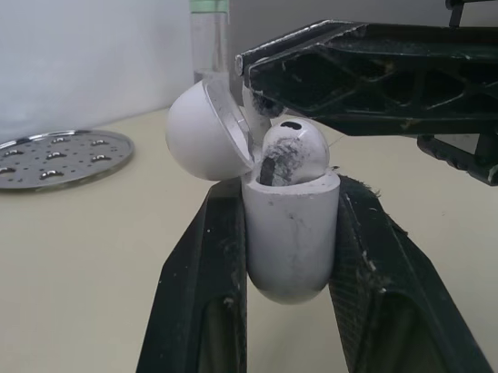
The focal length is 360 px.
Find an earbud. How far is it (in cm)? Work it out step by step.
Location: (295, 151)
Edges: (262, 152), (328, 152)
Apparent size = 328 - 262 = 66 px
Actual size ≈ 1.4 cm
Depth = focal length × actual size / apparent size = 360 × 1.4 / 66 = 7.6 cm
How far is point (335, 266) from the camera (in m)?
0.075
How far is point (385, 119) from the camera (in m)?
0.081
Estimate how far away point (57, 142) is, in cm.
59.8
